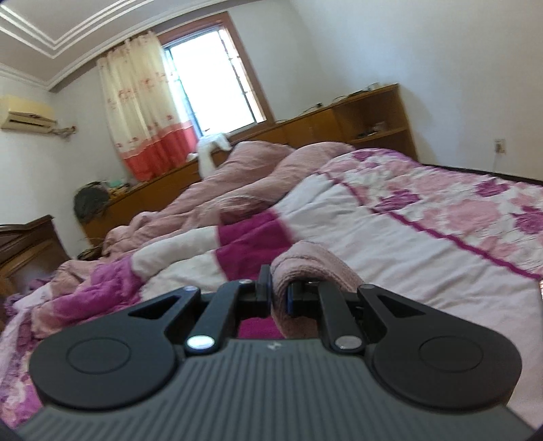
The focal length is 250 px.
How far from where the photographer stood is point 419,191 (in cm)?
52.6

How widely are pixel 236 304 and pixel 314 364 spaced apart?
0.134 feet

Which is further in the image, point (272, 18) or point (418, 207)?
point (272, 18)

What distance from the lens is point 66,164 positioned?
79.45 inches

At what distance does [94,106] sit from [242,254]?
2.816 meters

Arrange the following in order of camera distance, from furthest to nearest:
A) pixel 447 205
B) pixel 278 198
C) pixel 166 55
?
pixel 166 55
pixel 278 198
pixel 447 205

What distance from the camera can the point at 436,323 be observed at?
0.056 m

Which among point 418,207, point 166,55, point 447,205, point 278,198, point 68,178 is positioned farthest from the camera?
point 166,55

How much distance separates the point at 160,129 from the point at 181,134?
0.721 ft

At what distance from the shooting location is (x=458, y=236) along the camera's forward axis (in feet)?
1.074

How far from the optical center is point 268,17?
2.294 metres

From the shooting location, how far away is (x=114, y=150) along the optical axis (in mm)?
2300

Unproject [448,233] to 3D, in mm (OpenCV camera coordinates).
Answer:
(287, 39, 347)

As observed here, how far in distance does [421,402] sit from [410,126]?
206.1 cm

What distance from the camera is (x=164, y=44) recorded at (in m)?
2.173

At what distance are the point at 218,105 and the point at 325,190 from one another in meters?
2.319

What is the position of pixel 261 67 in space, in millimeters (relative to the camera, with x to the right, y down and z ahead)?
(-157, -1565, 2456)

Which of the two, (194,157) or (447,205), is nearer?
(447,205)

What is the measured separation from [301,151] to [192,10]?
243.8 centimetres

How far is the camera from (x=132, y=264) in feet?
2.079

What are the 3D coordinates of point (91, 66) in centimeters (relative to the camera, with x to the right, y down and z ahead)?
(-212.9, -165.8, 196.5)

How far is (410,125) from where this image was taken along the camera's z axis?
5.528ft
